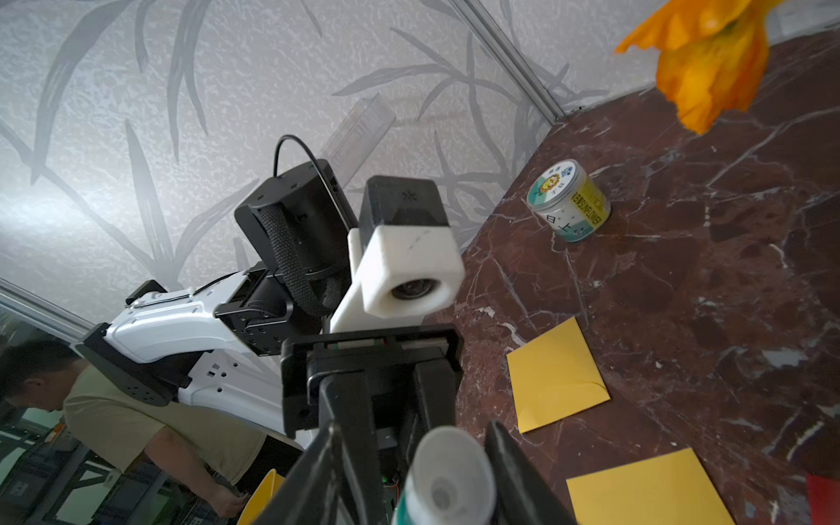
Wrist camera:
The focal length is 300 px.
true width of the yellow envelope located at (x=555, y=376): 0.106 m
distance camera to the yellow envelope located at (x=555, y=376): 0.358 m
